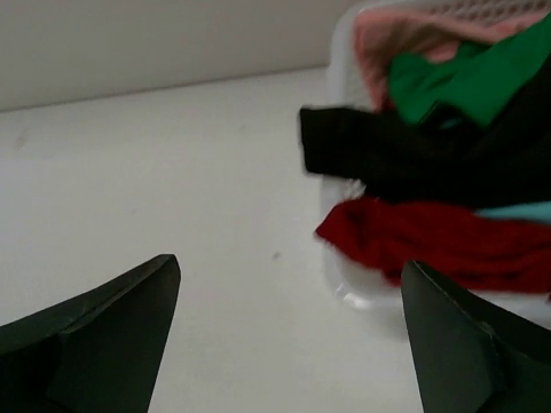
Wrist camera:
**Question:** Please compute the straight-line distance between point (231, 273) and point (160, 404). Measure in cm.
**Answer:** 16.2cm

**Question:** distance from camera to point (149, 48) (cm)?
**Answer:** 52.1cm

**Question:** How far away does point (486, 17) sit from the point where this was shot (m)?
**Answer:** 0.368m

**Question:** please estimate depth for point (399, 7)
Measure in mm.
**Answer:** 379mm

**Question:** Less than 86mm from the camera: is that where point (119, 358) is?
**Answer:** nope

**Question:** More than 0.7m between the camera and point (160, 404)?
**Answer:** nope

